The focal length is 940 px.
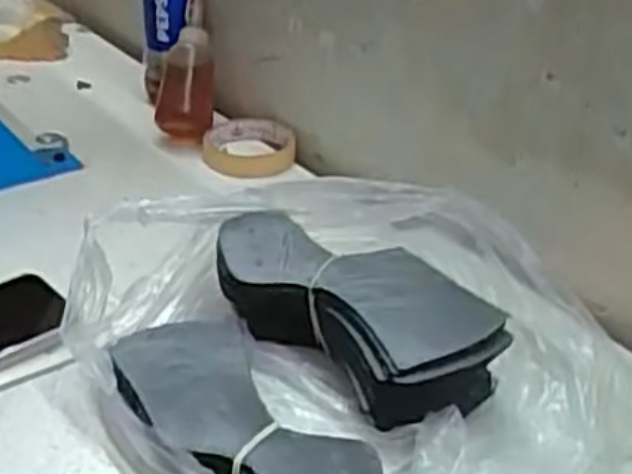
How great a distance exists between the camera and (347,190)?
2.091 ft

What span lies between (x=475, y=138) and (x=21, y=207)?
0.39 m

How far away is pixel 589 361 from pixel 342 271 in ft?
0.53

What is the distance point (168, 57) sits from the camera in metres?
0.95

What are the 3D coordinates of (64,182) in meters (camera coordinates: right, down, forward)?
(-0.231, -0.050, 0.855)

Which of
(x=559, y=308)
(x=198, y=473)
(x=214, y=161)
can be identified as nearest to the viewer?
(x=198, y=473)

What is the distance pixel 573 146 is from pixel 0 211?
48.0 centimetres

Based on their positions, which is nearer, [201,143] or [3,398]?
[3,398]

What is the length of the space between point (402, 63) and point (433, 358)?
0.35 meters

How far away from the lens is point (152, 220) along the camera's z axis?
61.3cm

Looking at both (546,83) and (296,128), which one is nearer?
(546,83)

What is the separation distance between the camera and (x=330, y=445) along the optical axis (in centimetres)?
51.0

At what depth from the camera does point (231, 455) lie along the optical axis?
1.655 feet

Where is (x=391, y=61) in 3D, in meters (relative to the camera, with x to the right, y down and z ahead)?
(0.065, -0.152, 0.808)

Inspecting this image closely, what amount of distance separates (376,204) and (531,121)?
125 mm

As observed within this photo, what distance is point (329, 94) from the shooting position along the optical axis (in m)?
0.88

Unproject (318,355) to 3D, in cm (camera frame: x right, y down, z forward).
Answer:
(0.2, 7.8, 61.8)

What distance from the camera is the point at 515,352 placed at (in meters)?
0.60

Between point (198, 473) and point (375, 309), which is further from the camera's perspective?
point (375, 309)

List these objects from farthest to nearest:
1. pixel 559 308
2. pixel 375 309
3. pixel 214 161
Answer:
pixel 214 161, pixel 559 308, pixel 375 309

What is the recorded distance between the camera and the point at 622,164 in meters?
0.62

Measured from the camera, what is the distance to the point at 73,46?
1.18 m

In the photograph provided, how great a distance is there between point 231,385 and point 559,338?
0.21 metres
